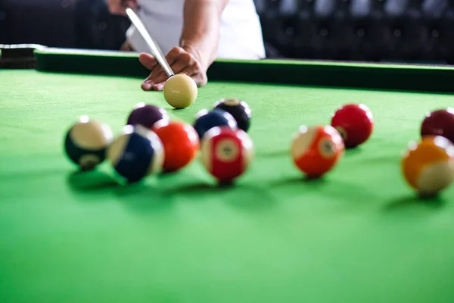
0.04 meters wide hole, the white cue ball at <180, 91> pass or not
Return JSON.
=> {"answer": false}
Determine whether the red billiard ball at <226, 152> is narrower than 0.1 meters. Return JSON.
=> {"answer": true}
Find the true width of the blue striped billiard ball at <136, 153>. Use m. A rough figure will do. Return JSON.
=> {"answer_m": 0.06}
The orange billiard ball at <317, 149> less wide than 0.04 meters? Return JSON.
=> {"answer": false}
The purple billiard ball at <147, 115>, length end to end? Use m. A rough figure will do. Return JSON.
=> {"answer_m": 0.05}
In this picture, how far from the camera is the red billiard ball at <226, 152>? Use m. A rough figure will do. Return JSON.
=> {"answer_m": 0.90}
